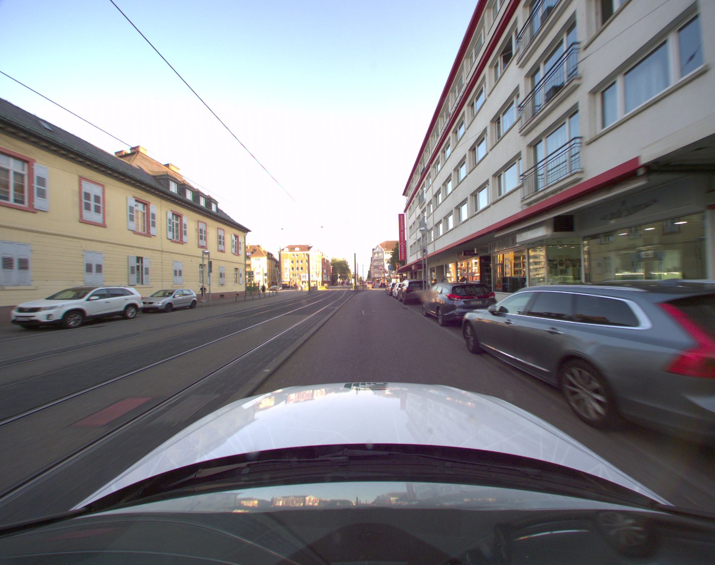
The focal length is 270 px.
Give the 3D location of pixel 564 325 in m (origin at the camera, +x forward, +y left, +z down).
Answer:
(3.23, -2.44, 0.53)

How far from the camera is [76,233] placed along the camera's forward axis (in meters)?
15.2

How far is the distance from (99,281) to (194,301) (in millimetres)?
5213

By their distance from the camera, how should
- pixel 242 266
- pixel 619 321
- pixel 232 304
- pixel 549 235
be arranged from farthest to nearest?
pixel 242 266 → pixel 232 304 → pixel 549 235 → pixel 619 321

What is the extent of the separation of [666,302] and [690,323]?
0.30 metres

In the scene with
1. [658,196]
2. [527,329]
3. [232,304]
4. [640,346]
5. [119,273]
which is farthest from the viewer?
[232,304]

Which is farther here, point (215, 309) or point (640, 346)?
point (215, 309)

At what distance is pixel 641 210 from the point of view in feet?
20.4

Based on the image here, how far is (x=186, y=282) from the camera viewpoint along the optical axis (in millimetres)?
24226

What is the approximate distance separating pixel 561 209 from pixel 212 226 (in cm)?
3056

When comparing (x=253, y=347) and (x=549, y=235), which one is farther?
(x=549, y=235)

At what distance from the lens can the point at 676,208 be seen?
18.2 ft

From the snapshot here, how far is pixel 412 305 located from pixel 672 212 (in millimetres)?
12256

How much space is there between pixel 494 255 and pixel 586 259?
5700 mm

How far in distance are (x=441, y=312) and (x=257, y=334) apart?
585 cm

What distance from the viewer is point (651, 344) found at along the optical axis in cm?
224

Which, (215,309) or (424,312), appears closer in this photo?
(424,312)

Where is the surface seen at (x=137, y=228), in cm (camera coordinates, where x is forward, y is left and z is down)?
(2068, 1740, -399)

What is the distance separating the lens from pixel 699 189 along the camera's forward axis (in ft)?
17.1

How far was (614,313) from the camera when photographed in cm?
272

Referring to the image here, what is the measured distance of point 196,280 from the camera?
25635 millimetres

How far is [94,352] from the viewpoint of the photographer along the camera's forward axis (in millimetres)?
6121

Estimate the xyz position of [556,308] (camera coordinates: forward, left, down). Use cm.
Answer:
(341, -248, 34)
